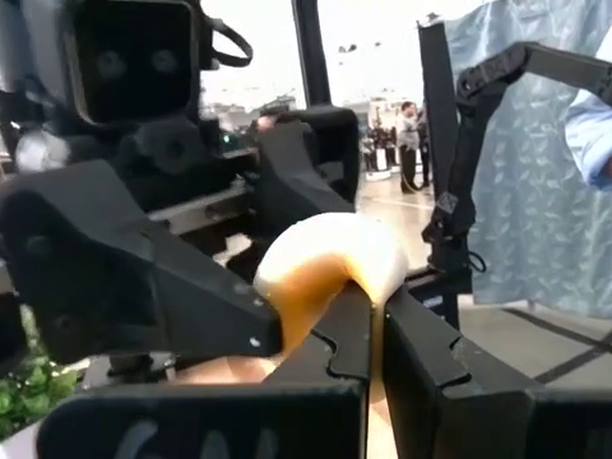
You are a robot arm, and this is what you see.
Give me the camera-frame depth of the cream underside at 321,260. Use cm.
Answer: approx. 10.2 cm
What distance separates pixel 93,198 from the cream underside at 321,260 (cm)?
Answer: approx. 7.0 cm
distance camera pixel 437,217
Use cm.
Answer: approx. 79.5 cm
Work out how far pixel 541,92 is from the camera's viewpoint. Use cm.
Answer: approx. 202.1 cm
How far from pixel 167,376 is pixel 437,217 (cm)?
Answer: approx. 55.3 cm
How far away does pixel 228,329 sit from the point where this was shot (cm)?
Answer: approx. 10.1 cm
